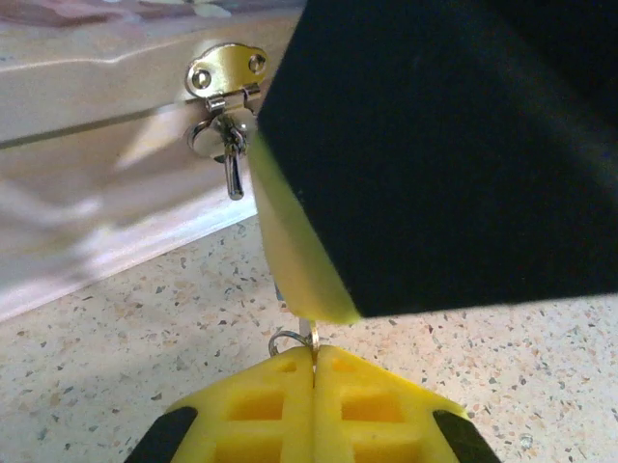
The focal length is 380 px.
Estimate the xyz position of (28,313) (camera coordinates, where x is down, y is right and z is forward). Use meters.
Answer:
(0.028, -0.095, 0.126)

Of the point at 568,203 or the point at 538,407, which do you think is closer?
the point at 568,203

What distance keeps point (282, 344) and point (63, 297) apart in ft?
0.259

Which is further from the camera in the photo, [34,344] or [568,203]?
[34,344]

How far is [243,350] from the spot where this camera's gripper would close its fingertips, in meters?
0.045

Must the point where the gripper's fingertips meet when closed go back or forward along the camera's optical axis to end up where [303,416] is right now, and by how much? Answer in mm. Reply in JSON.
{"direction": "back", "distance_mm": 31}

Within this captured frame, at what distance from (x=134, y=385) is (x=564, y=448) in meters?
0.147

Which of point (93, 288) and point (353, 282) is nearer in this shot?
point (353, 282)

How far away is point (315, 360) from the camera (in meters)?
0.082

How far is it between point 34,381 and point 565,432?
7.03 inches

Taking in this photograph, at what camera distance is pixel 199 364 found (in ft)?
0.412

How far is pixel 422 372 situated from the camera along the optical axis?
0.136 m

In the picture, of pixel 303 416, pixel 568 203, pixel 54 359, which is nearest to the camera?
pixel 568 203

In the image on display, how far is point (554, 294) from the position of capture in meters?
0.036

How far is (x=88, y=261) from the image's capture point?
0.126 metres

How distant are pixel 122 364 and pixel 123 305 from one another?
0.82 inches

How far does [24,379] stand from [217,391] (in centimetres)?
8.6

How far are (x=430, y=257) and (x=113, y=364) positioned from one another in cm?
11.8

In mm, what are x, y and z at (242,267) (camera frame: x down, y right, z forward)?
(15, -26, 149)

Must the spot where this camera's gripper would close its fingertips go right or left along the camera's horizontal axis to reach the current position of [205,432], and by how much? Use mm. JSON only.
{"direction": "left", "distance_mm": 17}

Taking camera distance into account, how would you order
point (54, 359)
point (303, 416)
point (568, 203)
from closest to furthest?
1. point (568, 203)
2. point (303, 416)
3. point (54, 359)

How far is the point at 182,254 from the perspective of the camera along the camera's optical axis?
14.8 cm

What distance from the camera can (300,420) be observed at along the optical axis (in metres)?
0.061

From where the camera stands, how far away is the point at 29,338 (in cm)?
12.2

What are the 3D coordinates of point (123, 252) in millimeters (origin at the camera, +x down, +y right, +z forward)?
(8, -66, 134)

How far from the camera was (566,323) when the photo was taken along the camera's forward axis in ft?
0.518

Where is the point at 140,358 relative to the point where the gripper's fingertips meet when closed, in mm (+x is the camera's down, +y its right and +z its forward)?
(8, -57, 31)
